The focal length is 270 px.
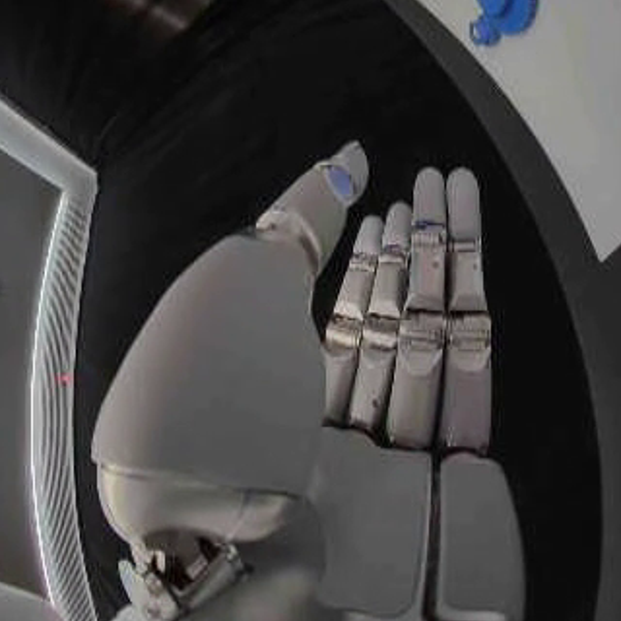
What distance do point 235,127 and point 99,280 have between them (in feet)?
3.796

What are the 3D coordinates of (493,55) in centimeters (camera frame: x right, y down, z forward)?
(16.1, -16.6, 15.2)

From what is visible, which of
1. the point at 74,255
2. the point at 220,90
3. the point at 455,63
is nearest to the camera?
the point at 455,63

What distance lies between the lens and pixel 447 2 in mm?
172

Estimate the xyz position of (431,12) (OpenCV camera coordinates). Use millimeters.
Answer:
(147, -267, 209)

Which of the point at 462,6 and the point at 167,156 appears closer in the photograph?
the point at 462,6

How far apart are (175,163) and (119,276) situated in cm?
58.4

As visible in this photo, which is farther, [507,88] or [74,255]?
[74,255]

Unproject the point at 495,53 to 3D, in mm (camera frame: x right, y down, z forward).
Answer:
(160, -165, 148)

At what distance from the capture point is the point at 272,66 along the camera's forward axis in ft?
3.128

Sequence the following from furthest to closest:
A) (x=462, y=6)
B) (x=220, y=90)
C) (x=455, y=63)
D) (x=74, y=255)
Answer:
(x=74, y=255) → (x=220, y=90) → (x=455, y=63) → (x=462, y=6)

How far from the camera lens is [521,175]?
0.659 feet

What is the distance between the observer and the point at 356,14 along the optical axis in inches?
32.18

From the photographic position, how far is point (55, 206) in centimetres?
137.6

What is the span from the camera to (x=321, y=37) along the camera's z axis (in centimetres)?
87.0

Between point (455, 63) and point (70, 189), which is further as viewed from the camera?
point (70, 189)

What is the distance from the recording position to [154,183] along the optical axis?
1.201 meters

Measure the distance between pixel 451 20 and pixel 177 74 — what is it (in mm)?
1750

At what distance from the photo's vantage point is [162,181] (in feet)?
3.822

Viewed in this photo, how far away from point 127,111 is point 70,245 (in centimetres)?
90.5

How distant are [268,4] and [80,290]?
1.934 m

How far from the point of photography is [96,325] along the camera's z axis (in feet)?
4.172

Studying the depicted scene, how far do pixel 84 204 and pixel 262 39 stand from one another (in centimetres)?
171.2
